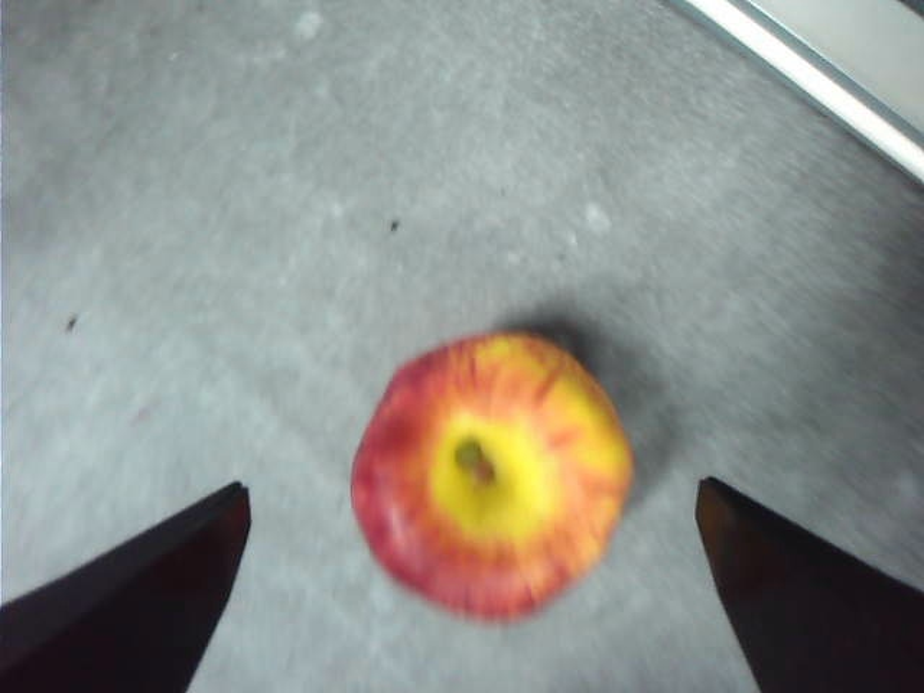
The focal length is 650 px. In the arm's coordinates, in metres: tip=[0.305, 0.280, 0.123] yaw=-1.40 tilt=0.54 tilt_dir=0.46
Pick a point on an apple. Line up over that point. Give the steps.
Apple: pixel (491, 468)
Spot straight below the gripper: (498, 489)
Offset right in the image ≈ -0.001 m
Offset up in the image ≈ 0.004 m
Image right, in the arm's axes = (cos(yaw), sin(yaw)) = (cos(-1.40), sin(-1.40)) = (0.170, -0.985)
Image up, in the arm's axes = (-sin(yaw), cos(yaw)) = (0.985, 0.170)
Move = offset right * image right + offset up * image up = -0.001 * (0.170, -0.985) + 0.004 * (0.985, 0.170) = (0.004, 0.002) m
Target = tip + move = (0.305, 0.280) + (0.004, 0.002) = (0.309, 0.282) m
Distance to move = sqrt(0.004^2 + 0.002^2) = 0.004 m
Lined up before the move (within 0.02 m)? 0.004 < 0.02, so yes
